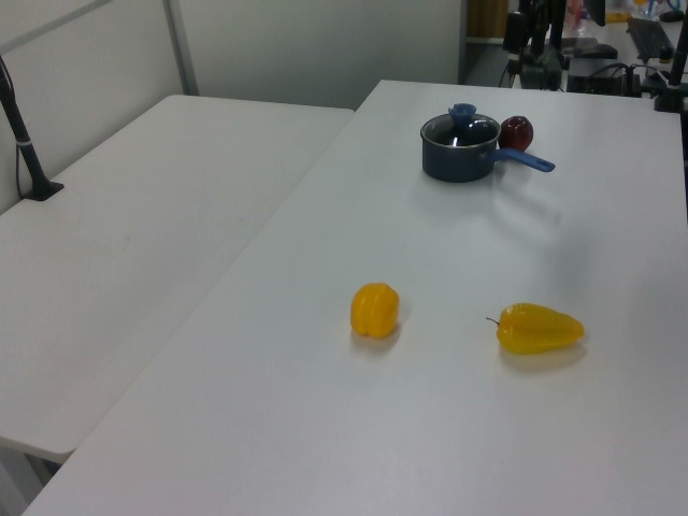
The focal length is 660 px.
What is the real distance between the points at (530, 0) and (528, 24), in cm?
3.8
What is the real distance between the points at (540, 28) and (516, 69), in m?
0.106
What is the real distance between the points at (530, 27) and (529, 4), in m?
0.036
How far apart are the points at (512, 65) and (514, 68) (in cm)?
0.6
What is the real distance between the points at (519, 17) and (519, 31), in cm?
2.0
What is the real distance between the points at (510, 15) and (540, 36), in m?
0.131
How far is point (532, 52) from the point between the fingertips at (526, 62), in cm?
4.3
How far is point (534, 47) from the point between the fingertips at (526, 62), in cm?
4.4
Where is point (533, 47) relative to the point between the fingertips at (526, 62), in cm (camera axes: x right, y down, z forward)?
1.9, -3.3, 2.3
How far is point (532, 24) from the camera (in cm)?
102.5
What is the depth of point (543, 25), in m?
1.080
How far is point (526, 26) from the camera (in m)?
1.033
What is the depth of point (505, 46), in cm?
102.4
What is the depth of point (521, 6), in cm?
101.1
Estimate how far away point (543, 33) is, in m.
1.100
